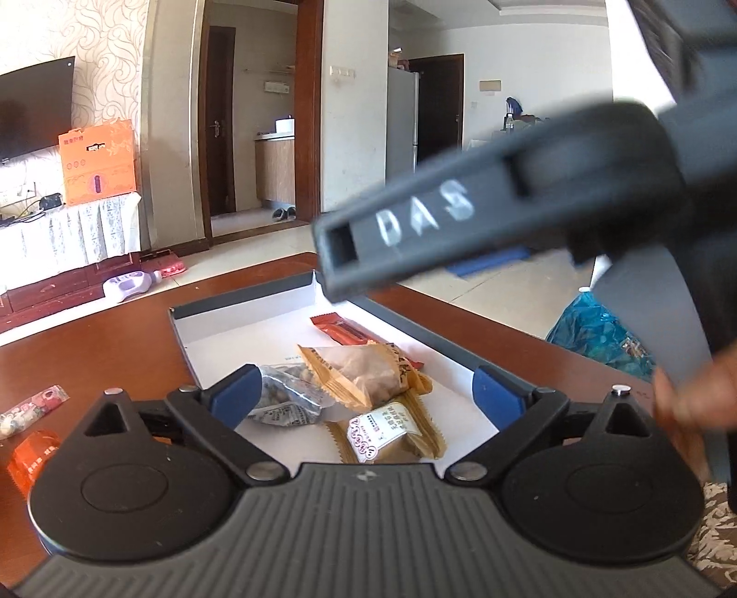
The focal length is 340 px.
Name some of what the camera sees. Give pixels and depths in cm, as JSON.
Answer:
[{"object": "grey packet", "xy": [286, 396], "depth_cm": 20.6}, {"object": "beige packet", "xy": [392, 435], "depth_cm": 17.3}, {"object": "shallow white box", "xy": [240, 321], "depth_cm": 33.3}, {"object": "tan packet", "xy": [364, 373], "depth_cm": 20.1}]

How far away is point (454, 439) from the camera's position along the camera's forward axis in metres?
0.205

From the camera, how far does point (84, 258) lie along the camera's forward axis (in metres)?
1.256

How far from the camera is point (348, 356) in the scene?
212 millimetres

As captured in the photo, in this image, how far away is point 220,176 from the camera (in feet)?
10.298

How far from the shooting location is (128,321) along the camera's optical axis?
1.106ft

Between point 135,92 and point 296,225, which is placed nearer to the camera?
point 135,92

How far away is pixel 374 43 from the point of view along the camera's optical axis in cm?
250.1

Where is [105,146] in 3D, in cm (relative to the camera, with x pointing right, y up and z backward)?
(-124.3, 66.8, -115.6)

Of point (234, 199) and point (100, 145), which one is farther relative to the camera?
point (234, 199)

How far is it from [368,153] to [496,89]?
2019 millimetres

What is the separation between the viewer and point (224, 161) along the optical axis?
3.101m

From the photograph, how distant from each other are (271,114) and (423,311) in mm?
3600

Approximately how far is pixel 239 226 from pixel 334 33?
1818 millimetres

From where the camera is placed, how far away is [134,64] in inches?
53.28

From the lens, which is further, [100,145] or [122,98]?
[122,98]

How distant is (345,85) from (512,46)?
231.5 centimetres

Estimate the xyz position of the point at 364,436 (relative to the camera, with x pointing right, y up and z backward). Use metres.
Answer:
(-0.002, -0.085, -0.180)
